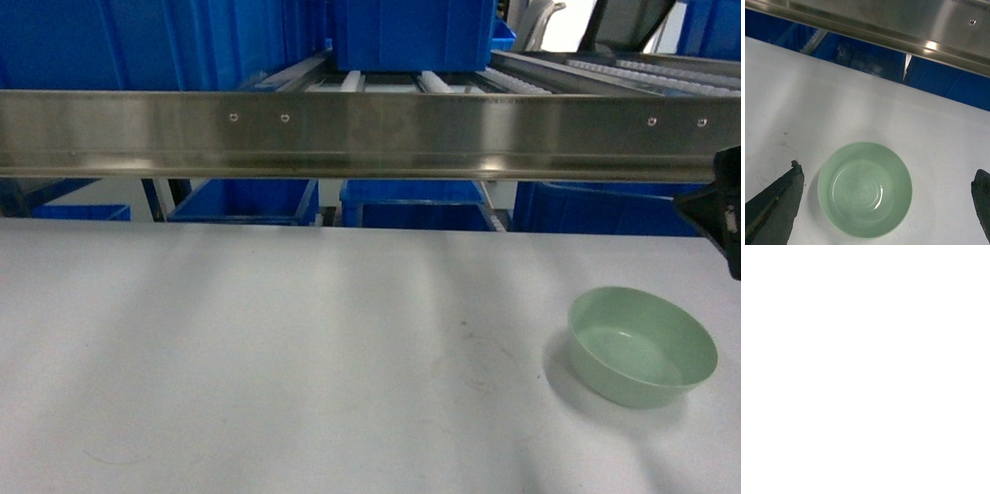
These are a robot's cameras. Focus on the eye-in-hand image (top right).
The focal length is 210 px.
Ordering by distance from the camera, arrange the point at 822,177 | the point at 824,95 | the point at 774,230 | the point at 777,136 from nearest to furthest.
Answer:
the point at 774,230 → the point at 822,177 → the point at 777,136 → the point at 824,95

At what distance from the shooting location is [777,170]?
11.30 inches

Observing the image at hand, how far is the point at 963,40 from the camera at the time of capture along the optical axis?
0.971 ft

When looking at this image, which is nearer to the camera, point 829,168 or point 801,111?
point 829,168

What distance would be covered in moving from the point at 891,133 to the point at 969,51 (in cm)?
17.5

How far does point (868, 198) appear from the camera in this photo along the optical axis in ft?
0.94

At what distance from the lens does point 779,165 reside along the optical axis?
29.0 centimetres

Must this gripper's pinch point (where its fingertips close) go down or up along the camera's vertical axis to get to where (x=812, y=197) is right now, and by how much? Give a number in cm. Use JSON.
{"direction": "down", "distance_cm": 7.7}

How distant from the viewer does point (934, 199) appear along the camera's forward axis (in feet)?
0.98

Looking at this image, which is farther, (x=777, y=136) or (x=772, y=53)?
(x=772, y=53)

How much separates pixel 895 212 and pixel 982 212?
0.624 ft

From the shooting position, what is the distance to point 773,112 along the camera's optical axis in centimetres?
33.5

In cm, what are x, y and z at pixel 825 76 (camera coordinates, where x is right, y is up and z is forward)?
(-7.9, 8.8, 39.1)

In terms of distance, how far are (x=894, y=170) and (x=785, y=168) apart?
0.16m

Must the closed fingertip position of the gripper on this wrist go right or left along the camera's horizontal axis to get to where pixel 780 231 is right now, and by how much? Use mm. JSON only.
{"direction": "left", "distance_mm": 45}

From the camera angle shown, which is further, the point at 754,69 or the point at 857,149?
the point at 754,69

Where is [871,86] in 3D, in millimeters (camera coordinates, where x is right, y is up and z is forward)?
(8, 71, 395)

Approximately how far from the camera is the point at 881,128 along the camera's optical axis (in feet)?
1.14

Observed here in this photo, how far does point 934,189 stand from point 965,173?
0.07m

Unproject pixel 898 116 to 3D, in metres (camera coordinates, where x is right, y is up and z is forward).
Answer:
(0.055, 0.011, 0.366)

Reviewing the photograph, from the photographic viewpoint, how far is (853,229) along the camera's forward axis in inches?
9.88

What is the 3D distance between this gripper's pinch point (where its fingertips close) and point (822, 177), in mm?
174

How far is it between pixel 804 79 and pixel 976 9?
29.0 centimetres

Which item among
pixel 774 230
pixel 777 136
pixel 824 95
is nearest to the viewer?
pixel 774 230

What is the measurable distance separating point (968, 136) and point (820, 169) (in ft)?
0.88

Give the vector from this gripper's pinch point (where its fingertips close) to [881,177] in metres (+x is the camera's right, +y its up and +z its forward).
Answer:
(0.010, -0.058, 0.203)

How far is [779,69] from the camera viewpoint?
38.2cm
